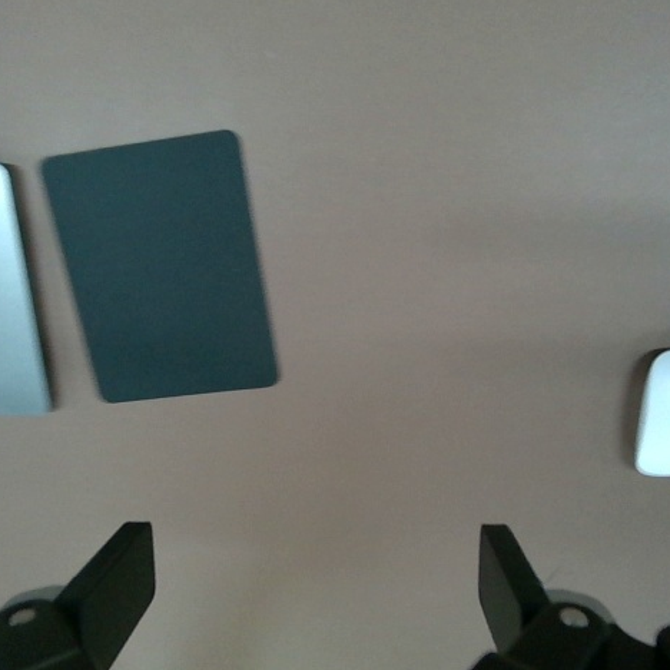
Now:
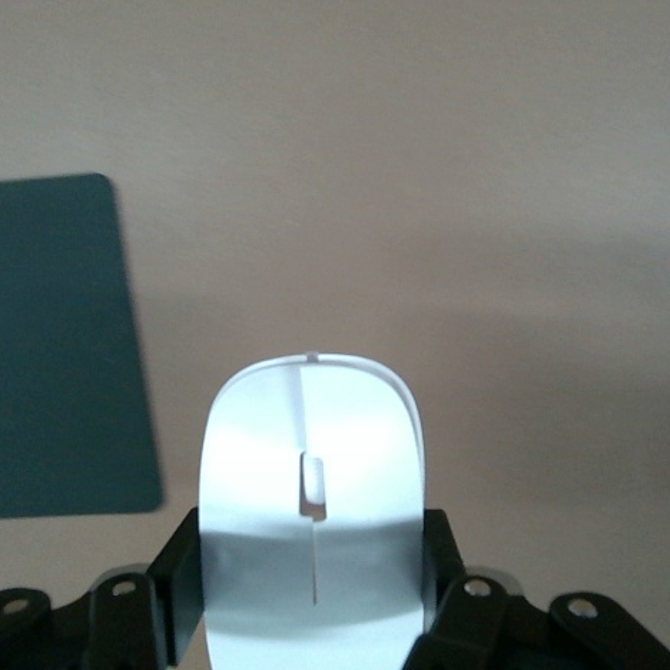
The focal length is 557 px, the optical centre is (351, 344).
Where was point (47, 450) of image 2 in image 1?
[192, 343]
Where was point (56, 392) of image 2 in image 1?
[198, 299]
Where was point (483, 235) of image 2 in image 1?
[511, 160]
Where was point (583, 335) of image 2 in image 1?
[589, 232]
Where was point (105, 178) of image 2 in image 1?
[232, 133]
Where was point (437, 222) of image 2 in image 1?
[477, 153]
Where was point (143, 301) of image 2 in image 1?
[262, 225]
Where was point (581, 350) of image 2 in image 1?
[588, 244]
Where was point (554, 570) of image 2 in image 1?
[575, 417]
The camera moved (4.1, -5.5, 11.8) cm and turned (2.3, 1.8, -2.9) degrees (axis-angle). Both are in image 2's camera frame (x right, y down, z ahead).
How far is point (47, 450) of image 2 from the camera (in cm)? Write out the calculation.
Match in image 1: (192, 343)
Lens distortion: small
With the camera's turn undone = (192, 343) rotated by (-2.3, -1.8, 2.9) degrees = (173, 357)
Shift in x = 173 − 47 = 126 px
Pixels from centre = 173 − 351 = -178 px
Depth = (focal length × move right − pixels from centre × move ahead) ÷ shift = (557 × 4.1 − (-178) × 11.8) ÷ 126 = (2283.7 − (-2100.4)) ÷ 126 = 4384.1 ÷ 126 = 34.8 cm
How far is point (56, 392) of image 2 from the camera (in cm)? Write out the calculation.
Match in image 1: (198, 299)
Lens distortion: small
With the camera's turn undone = (198, 299) rotated by (-2.3, -1.8, 2.9) degrees = (181, 313)
Shift in x = 181 − 56 = 125 px
Pixels from centre = 181 − 351 = -170 px
Depth = (focal length × move right − pixels from centre × move ahead) ÷ shift = (557 × 4.1 − (-170) × 11.8) ÷ 125 = (2283.7 − (-2006)) ÷ 125 = 4289.7 ÷ 125 = 34.3 cm
